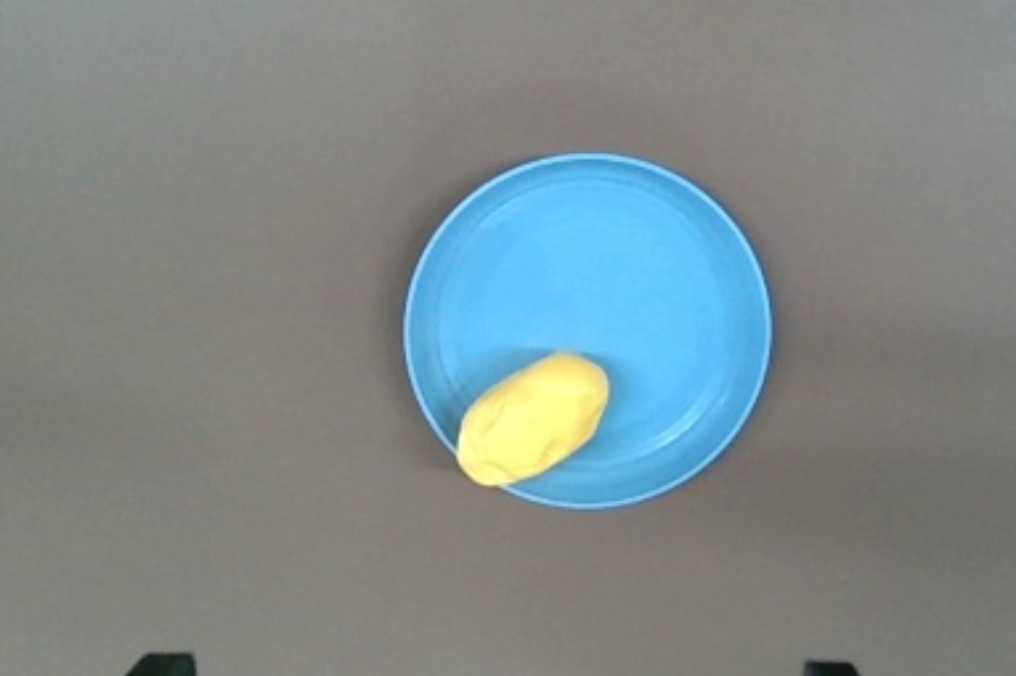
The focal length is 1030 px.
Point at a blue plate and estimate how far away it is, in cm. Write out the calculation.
Position in the image: (598, 255)
Endpoints: (445, 224), (735, 434)
Apparent span = √((735 − 445)² + (434 − 224)²) = 358 px
Real span ≈ 19.6 cm
Distance from the camera = focal length × real span ÷ apparent span = 1030 × 19.6 ÷ 358 = 56.4 cm
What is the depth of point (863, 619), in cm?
61.8
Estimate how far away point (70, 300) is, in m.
0.569
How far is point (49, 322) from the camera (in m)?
0.572
